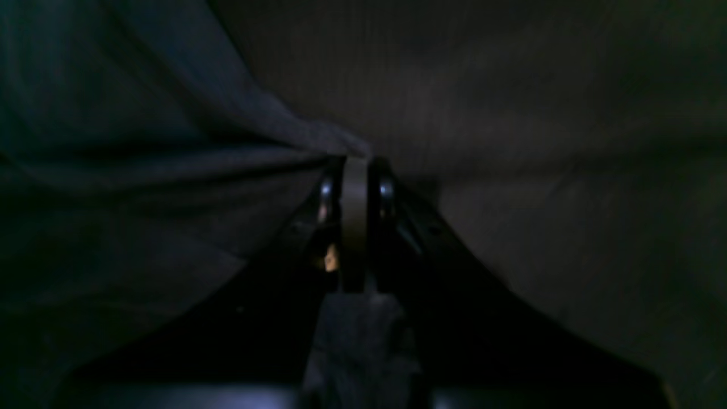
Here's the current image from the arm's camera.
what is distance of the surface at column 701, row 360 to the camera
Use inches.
6.2 in
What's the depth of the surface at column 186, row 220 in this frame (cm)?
13.4 cm
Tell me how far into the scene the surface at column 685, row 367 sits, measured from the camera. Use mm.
157 mm
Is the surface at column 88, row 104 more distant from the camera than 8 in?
no
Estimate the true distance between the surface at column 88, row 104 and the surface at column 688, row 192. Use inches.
10.6 in
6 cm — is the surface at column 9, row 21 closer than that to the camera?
no
